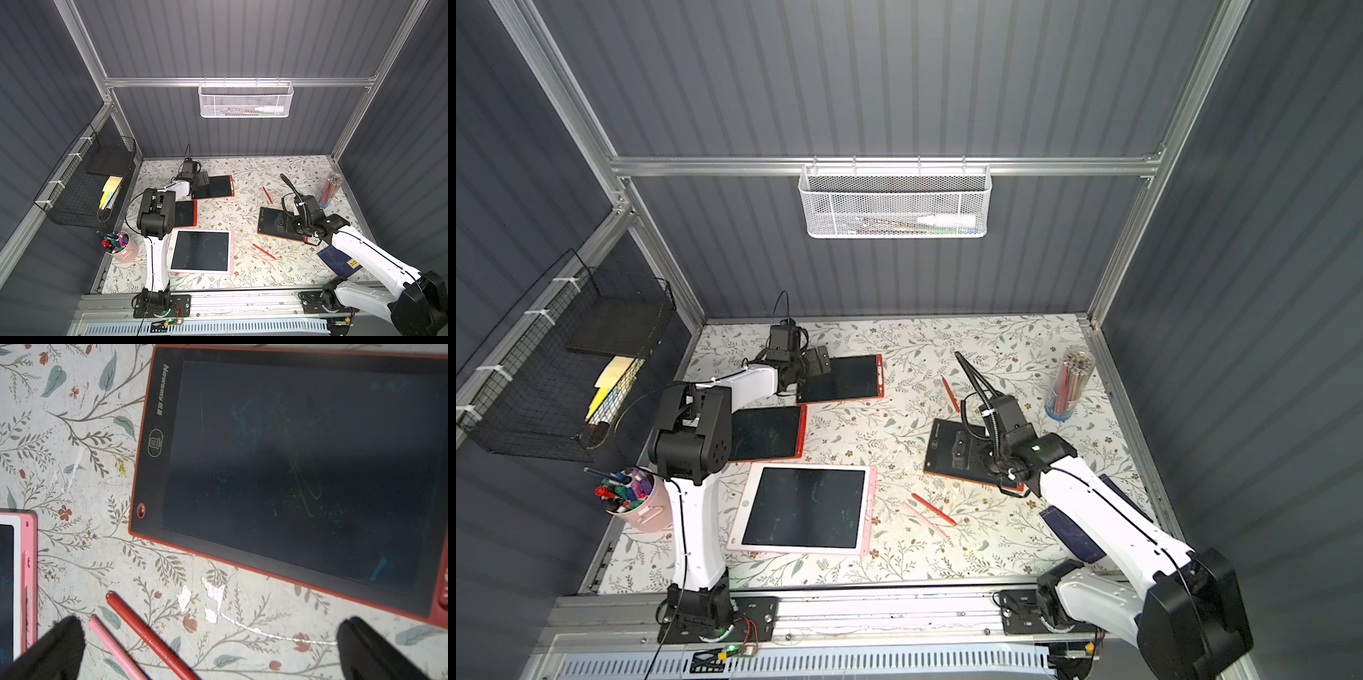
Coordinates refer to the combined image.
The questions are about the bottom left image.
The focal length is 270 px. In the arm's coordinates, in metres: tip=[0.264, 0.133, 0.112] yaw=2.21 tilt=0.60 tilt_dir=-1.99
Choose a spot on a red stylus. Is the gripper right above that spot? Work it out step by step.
Red stylus: at (161, 654)
Spot straight below the gripper: (261, 563)
Error right in the image ≈ -0.077 m
Error up in the image ≈ -0.072 m
Image right, in the arm's axes = (cos(yaw), sin(yaw)) = (cos(2.21), sin(2.21)) = (-0.597, 0.803)
Image up, in the arm's axes = (-sin(yaw), cos(yaw)) = (-0.803, -0.597)
Move = error right × image right + error up × image up = -0.077 × (-0.597, 0.803) + (-0.072) × (-0.803, -0.597) = (0.104, -0.019) m
New position = tip + move = (0.264, 0.133) + (0.104, -0.019) = (0.368, 0.114) m
Distance to move = √(0.104² + (-0.019)²) = 0.106 m
Lined up (within 0.02 m)? 0.106 ≥ 0.02, so no
